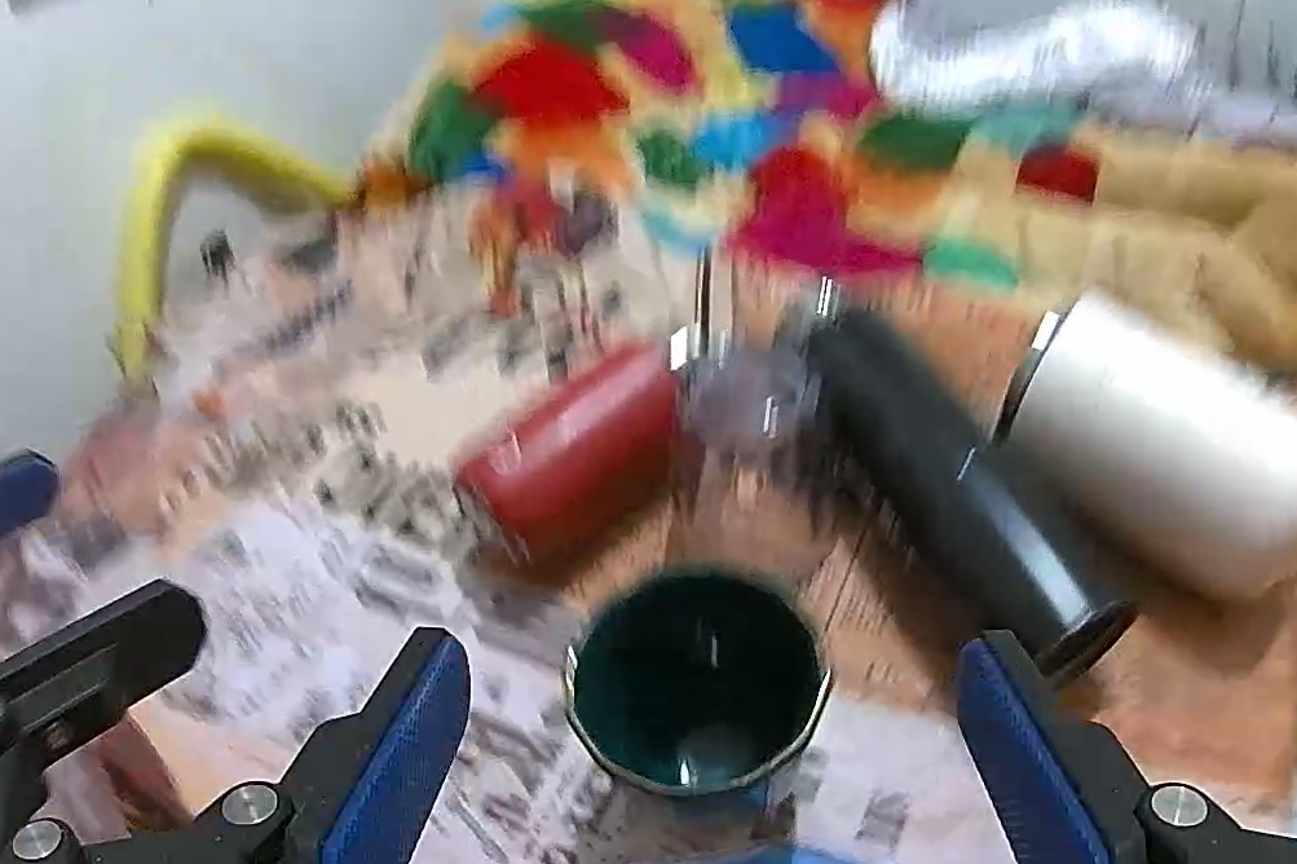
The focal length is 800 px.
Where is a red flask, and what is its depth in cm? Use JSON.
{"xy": [568, 467], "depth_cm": 32.7}
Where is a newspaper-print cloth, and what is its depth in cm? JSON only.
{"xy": [418, 520], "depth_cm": 38.2}
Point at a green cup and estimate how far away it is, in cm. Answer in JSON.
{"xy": [695, 687], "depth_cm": 26.3}
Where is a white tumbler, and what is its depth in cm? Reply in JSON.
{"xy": [1170, 446], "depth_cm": 27.3}
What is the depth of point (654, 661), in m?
0.251
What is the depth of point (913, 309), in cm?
55.6
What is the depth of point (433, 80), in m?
0.849
